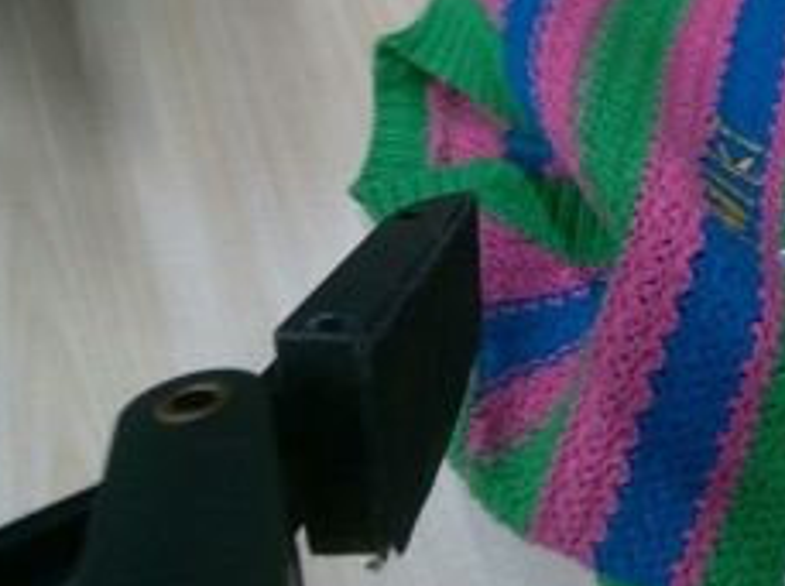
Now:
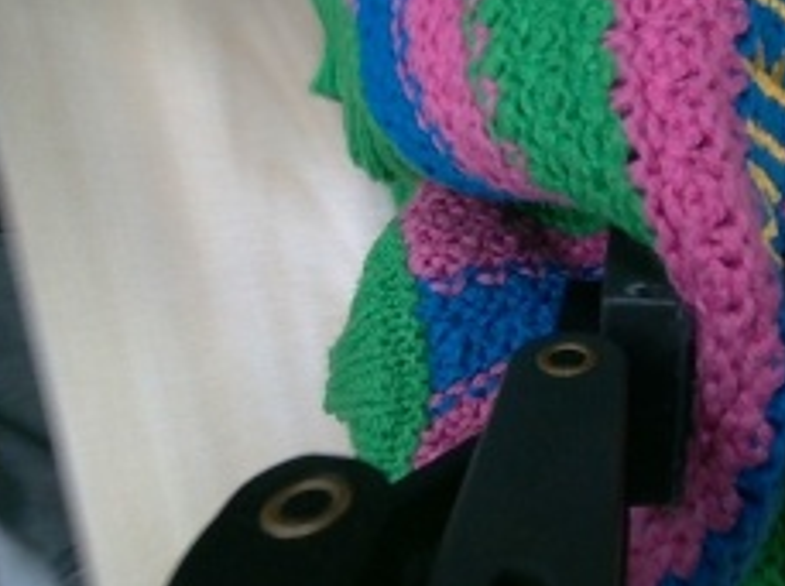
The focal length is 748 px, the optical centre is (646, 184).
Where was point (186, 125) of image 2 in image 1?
out of view
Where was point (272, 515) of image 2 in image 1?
on the gripper
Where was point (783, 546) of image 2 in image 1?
out of view
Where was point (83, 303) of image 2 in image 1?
out of view
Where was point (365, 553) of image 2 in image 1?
on the gripper
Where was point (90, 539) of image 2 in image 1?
out of view
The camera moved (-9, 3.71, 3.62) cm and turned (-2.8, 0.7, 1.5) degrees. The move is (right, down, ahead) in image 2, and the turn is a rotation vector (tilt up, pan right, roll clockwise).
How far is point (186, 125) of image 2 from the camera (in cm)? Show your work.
Match in image 1: out of view, so can't triangulate
Depth ≈ 19.0 cm
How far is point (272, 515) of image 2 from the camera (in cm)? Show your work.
Match in image 1: it moves with the camera, so can't triangulate
Depth ≈ 5.2 cm
